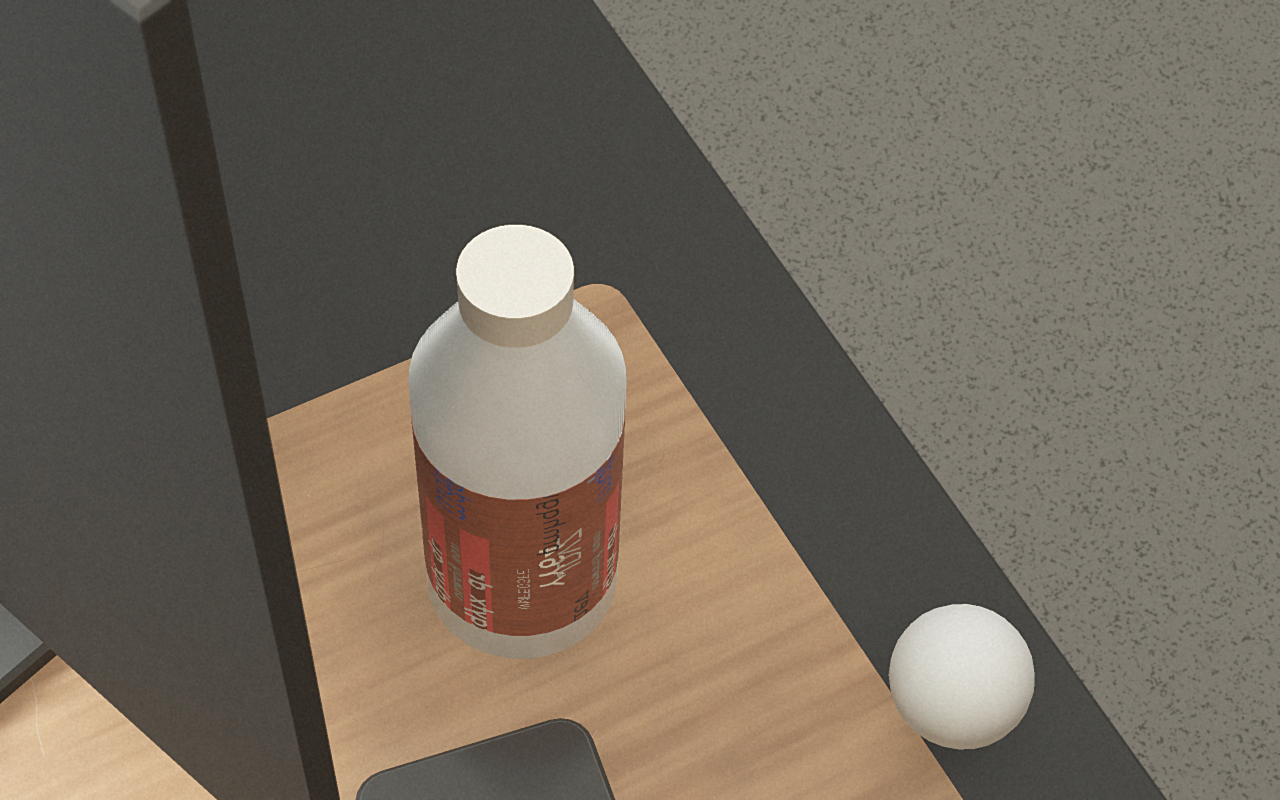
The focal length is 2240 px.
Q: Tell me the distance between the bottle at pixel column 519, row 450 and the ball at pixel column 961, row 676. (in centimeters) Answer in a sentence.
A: The actual distance between the bottle at pixel column 519, row 450 and the ball at pixel column 961, row 676 is close to 14.9 cm.
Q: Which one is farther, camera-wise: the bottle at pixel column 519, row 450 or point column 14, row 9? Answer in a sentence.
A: Between the bottle at pixel column 519, row 450 and point column 14, row 9, the object deeper in the scene is the bottle at pixel column 519, row 450.
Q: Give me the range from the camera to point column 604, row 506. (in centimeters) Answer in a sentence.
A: Point column 604, row 506 lies at roughly 63.6 cm from the camera.
